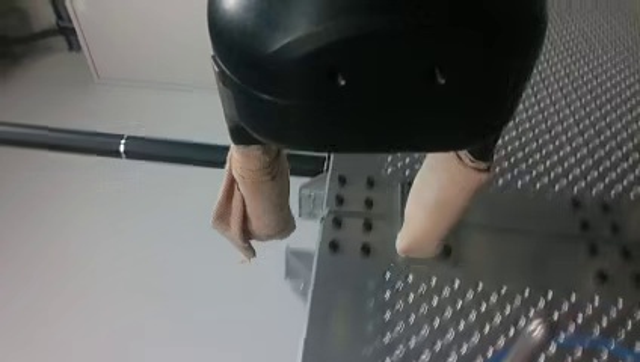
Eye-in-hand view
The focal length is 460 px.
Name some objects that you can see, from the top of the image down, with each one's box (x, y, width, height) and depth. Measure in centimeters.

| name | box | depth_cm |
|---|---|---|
| black metal pole | [0, 122, 326, 54] | 55.9 |
| shiny metal object | [504, 318, 51, 44] | 20.0 |

